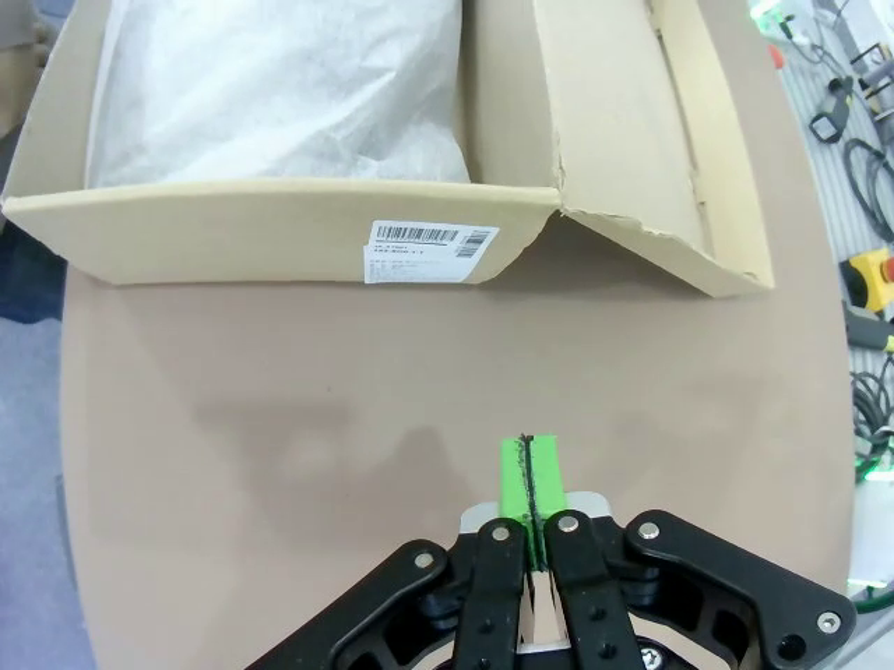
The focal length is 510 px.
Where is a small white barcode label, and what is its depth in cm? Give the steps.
Pixel: (430, 251)
Endpoints: (363, 252), (484, 252)
Span in the image = 484 − 363 = 121 px
Actual span ≈ 5.2 cm
Distance = focal length × actual span ÷ span in the image = 510 × 5.2 ÷ 121 = 21.9 cm
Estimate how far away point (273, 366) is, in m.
0.26
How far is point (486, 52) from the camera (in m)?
0.26
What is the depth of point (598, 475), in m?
0.29
